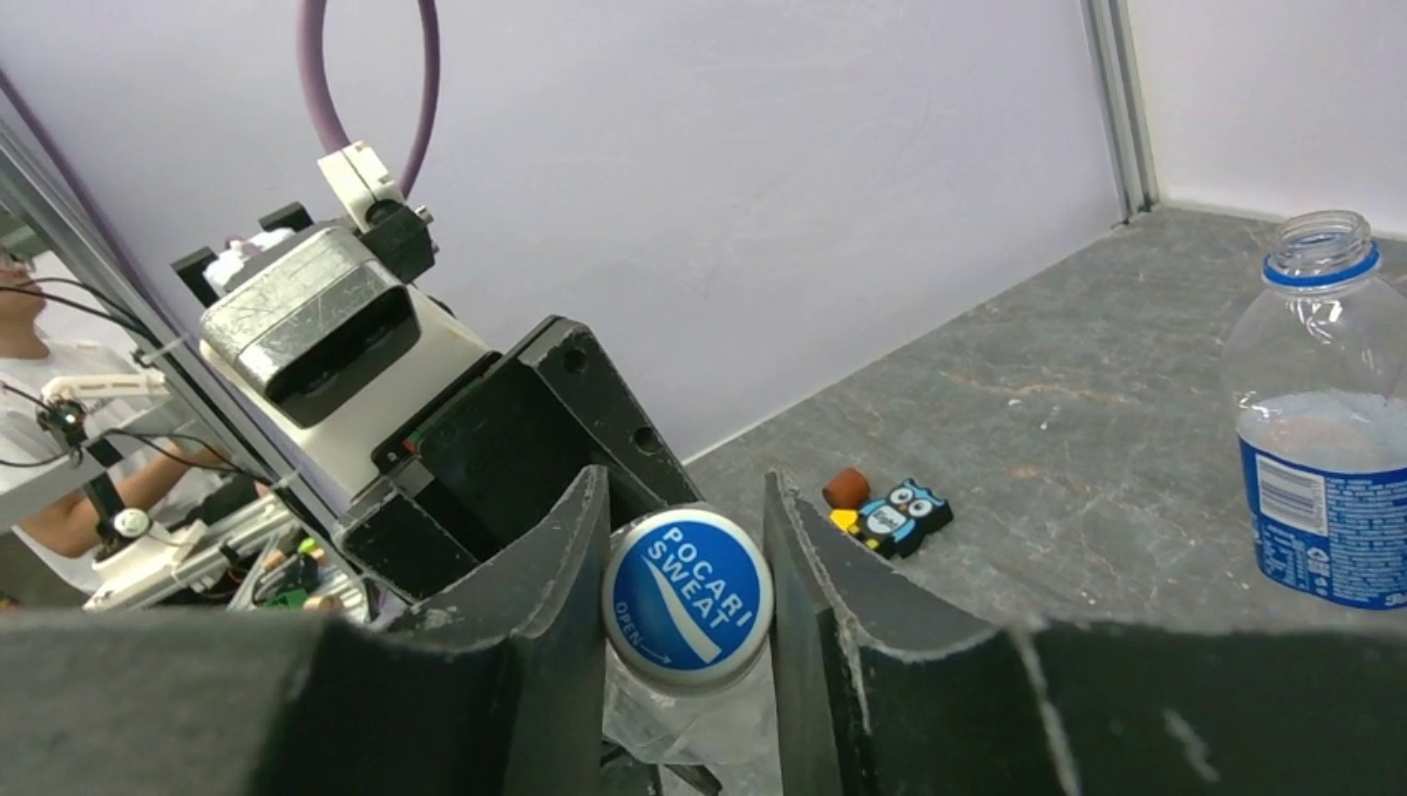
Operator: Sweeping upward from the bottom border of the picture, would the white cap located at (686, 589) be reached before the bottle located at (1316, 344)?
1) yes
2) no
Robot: 1
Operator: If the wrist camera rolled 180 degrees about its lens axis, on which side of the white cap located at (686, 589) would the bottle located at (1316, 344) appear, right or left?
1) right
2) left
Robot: 2
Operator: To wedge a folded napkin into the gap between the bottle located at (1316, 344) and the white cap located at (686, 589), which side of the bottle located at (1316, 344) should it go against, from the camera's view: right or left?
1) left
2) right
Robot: 1
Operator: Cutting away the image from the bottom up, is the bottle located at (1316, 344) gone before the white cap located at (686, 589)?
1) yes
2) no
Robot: 2
